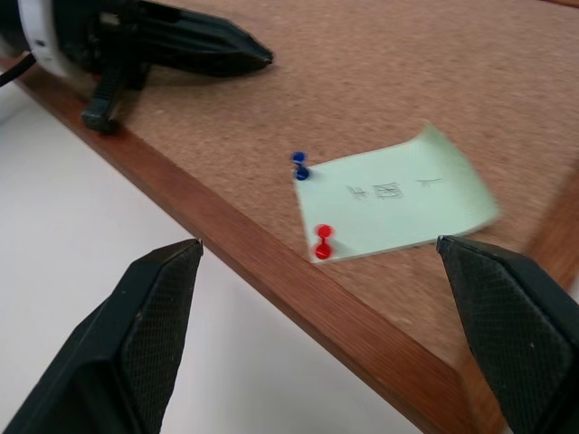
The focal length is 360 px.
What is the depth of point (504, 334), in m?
0.073
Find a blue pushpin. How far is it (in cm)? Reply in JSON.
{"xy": [300, 165], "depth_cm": 15.8}
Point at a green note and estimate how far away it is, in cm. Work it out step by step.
Location: (398, 203)
Endpoints: (301, 213), (476, 173)
Span in pixels = √((476 − 301)² + (213 − 173)²) = 180 px
Real span ≈ 8.0 cm
Depth = focal length × real span / span in pixels = 360 × 8.0 / 180 = 16.0 cm
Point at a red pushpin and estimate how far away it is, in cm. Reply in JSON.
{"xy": [322, 242], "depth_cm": 13.8}
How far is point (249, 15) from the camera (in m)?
0.261
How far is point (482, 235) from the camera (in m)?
0.139
